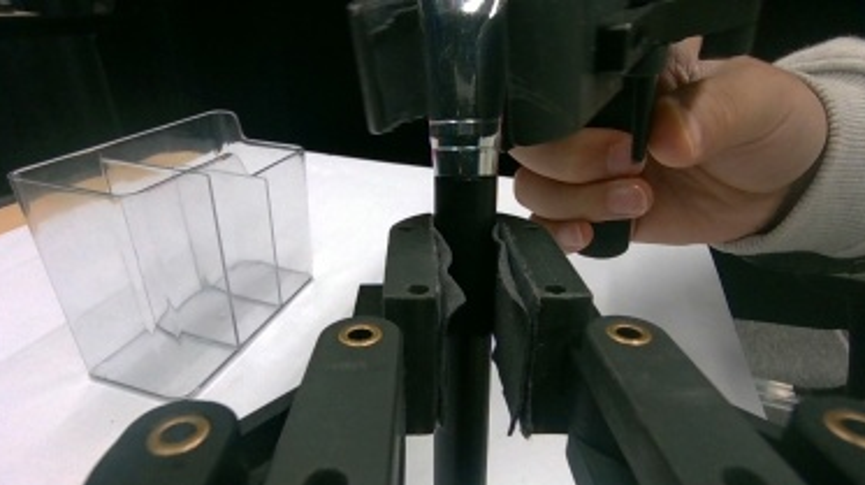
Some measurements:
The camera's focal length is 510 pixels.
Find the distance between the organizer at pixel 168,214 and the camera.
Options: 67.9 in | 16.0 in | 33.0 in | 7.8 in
7.8 in
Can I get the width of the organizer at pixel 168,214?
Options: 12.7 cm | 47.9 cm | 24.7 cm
12.7 cm
